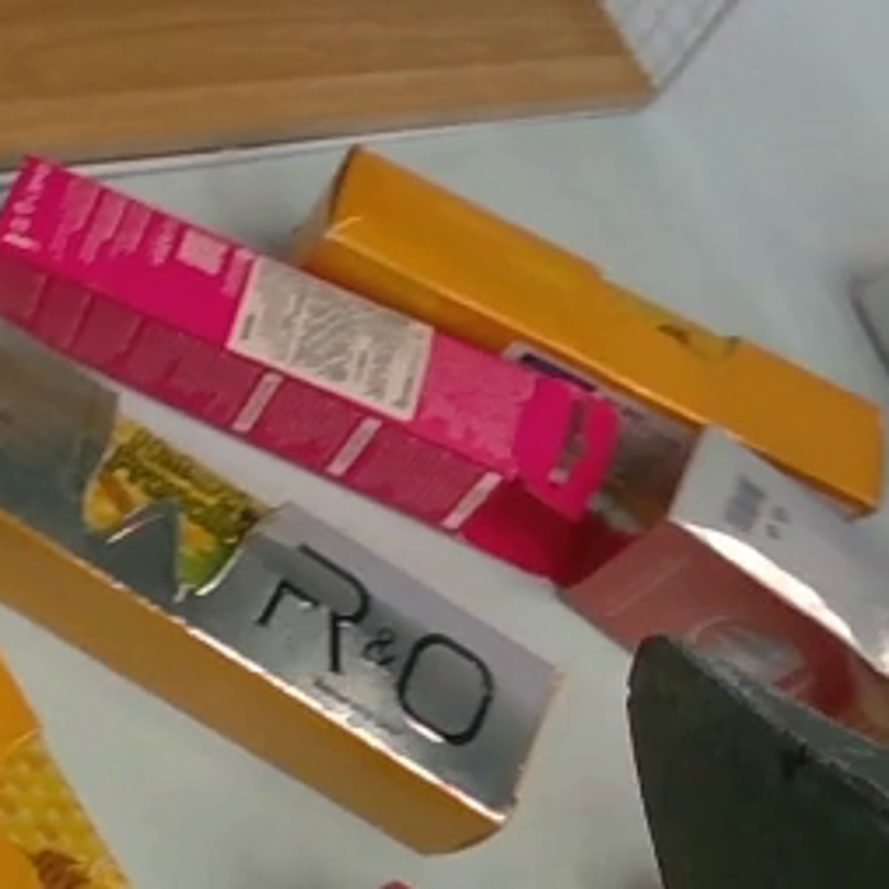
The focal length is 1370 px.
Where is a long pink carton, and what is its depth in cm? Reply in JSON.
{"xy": [432, 425], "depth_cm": 37.8}
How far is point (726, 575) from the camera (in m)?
0.37
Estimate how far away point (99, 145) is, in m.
0.41
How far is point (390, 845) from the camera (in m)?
0.35
